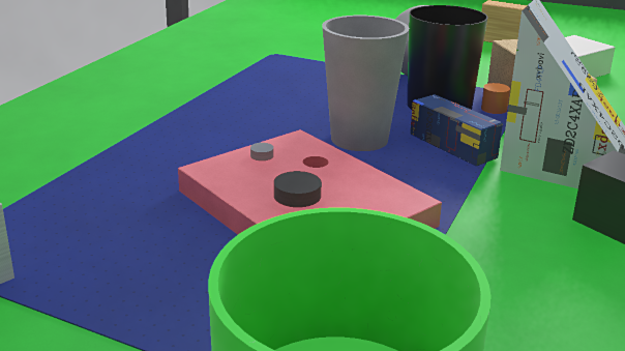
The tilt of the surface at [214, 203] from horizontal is 90 degrees.
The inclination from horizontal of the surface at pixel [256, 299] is 89 degrees.
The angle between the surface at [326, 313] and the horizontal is 89 degrees.
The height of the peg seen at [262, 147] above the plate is 7 millimeters.
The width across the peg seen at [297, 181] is 31 millimeters.
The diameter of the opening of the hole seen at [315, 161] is 19 millimeters.
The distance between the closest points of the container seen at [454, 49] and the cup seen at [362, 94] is 45 millimeters.
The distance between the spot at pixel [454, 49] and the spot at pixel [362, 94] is 112 millimeters.
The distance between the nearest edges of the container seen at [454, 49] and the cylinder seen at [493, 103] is 7 millimeters.
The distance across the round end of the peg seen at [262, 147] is 17 millimeters.
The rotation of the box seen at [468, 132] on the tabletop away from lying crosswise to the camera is 53 degrees.
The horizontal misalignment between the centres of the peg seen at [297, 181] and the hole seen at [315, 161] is 52 millimeters.
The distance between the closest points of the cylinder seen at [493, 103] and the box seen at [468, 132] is 68 millimeters.
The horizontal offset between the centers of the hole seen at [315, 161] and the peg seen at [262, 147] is 40 millimeters.
